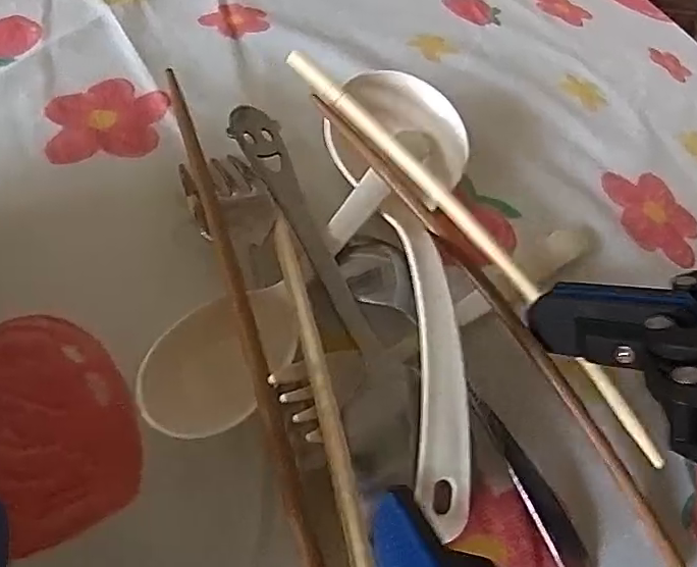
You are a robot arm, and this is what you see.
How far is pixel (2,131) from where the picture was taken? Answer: 22.8 cm
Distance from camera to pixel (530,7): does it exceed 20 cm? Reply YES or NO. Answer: YES
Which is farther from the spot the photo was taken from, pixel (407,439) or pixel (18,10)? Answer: pixel (18,10)
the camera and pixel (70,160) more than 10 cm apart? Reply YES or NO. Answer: YES
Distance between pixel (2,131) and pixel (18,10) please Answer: 11.1 cm
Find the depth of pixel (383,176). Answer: 21.6 cm
